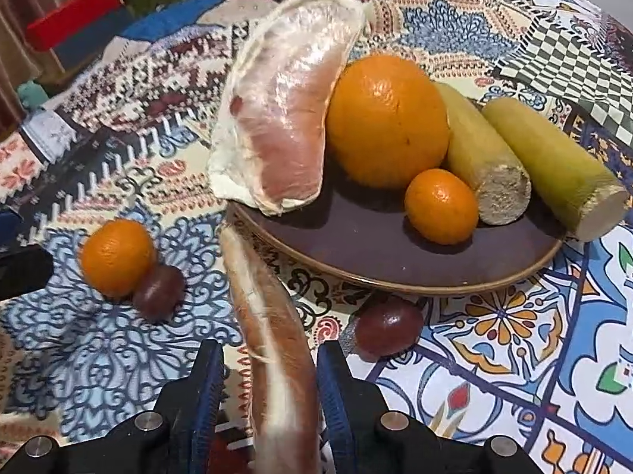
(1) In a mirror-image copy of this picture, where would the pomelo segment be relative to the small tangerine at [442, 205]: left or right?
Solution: right
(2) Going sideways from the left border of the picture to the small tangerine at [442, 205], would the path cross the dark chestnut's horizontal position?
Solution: yes
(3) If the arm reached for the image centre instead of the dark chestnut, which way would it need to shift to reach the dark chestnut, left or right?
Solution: left
